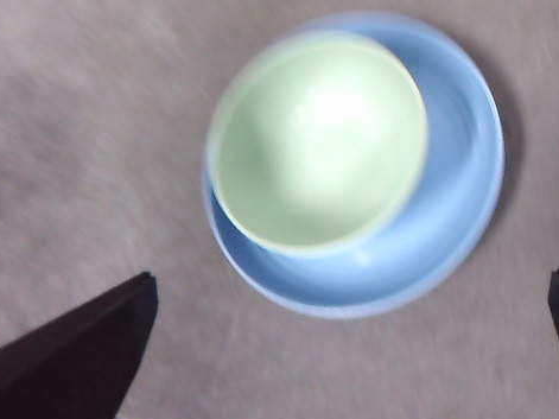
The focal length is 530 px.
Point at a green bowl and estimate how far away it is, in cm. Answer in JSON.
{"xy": [317, 140], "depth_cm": 36.5}
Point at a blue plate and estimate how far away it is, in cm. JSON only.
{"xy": [368, 279], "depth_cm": 33.6}
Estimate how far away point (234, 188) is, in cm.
32.9
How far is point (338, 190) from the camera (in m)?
0.35
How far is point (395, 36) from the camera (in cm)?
36.4
